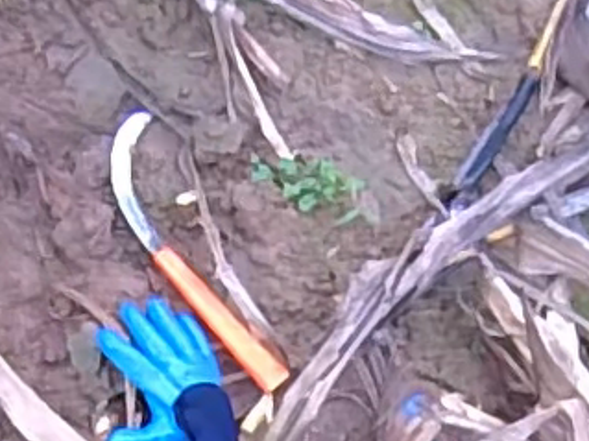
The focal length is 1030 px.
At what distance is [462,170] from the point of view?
4.000 feet

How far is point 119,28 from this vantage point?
4.169 feet

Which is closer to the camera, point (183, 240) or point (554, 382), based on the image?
point (554, 382)

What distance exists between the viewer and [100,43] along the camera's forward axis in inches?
47.95

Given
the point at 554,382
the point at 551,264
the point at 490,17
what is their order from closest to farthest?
the point at 554,382 → the point at 551,264 → the point at 490,17

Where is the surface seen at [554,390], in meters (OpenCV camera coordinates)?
(0.252, 0.165, 1.034)

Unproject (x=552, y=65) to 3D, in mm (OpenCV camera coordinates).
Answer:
(309, -187, 1261)

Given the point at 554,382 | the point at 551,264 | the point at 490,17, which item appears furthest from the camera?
the point at 490,17

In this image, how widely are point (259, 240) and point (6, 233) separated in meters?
0.30

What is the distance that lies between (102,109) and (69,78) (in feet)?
0.21

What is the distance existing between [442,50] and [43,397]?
635 mm

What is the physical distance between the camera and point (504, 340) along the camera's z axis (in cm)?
113.3

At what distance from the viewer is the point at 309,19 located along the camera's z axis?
1274 millimetres

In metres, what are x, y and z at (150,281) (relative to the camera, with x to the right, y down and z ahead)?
(-0.163, 0.069, 1.156)

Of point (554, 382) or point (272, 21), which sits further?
point (272, 21)

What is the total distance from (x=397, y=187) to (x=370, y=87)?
12.9cm

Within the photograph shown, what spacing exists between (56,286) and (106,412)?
0.516 feet

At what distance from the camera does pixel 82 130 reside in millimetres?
1231

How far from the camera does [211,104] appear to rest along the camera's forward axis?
1.25 metres

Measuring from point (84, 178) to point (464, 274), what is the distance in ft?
1.50

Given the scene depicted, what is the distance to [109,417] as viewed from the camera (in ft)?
3.58

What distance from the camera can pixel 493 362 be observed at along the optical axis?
1.18m
